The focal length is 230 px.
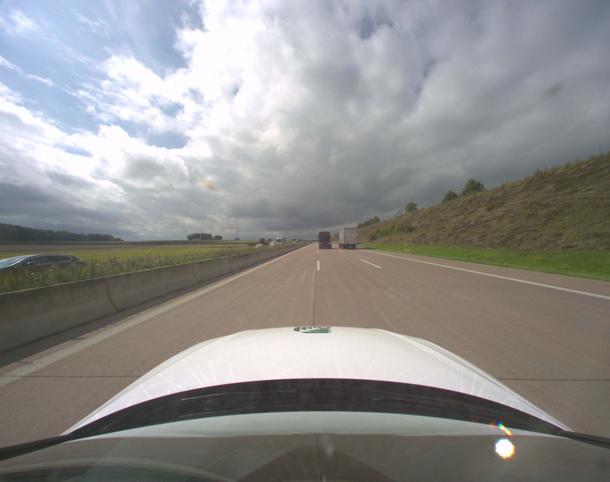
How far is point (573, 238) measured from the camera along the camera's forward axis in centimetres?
1448

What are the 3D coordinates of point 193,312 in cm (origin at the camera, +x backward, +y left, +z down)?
(-502, 255, 158)

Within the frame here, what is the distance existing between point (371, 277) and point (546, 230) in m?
17.1

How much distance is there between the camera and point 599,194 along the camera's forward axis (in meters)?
16.8

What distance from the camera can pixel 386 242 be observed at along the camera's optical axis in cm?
5143

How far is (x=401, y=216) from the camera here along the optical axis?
7256 centimetres

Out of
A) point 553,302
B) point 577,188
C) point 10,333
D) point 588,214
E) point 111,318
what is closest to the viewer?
point 10,333

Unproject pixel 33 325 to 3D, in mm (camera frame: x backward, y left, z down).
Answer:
(-3721, 4497, 1381)

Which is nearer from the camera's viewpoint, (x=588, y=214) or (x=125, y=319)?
(x=125, y=319)

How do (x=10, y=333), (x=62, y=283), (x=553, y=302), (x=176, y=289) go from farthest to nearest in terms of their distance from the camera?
(x=176, y=289) > (x=553, y=302) > (x=62, y=283) > (x=10, y=333)

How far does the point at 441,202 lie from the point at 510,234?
3290cm

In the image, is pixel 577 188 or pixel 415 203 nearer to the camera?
pixel 577 188

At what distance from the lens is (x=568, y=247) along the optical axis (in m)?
14.0

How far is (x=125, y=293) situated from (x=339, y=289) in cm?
564

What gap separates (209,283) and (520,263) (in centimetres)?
1808

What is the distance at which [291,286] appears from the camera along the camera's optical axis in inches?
306

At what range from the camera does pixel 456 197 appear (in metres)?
44.4

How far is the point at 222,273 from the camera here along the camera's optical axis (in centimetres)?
1077

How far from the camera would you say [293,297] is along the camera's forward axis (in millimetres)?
6184

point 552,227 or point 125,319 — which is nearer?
point 125,319

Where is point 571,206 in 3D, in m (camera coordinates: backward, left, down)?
(-17.70, -20.33, -2.56)

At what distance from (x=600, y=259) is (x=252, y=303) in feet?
56.7

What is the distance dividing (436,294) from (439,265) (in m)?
8.34
